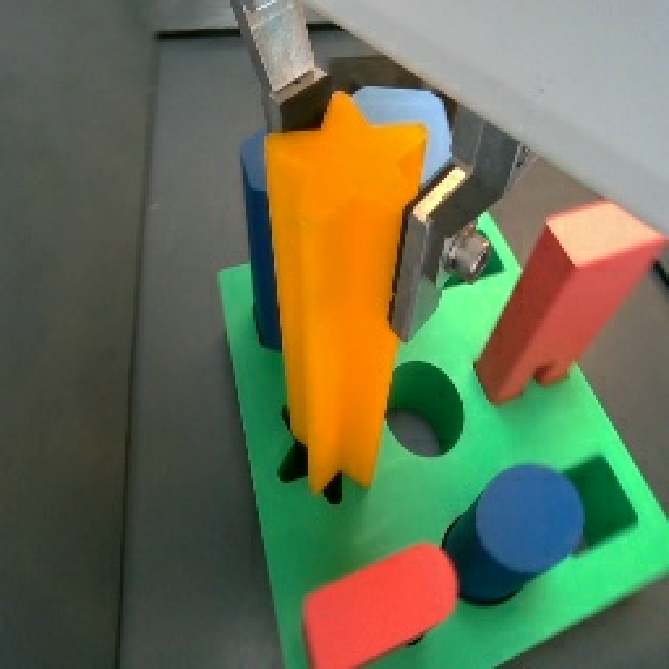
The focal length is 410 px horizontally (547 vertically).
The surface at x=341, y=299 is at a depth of 6 inches.
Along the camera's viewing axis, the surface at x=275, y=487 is 9 inches out.
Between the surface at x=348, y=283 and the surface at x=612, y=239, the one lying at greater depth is the surface at x=612, y=239.
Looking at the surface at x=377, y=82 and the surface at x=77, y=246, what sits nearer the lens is the surface at x=77, y=246.
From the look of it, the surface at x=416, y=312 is 5 inches from the camera.
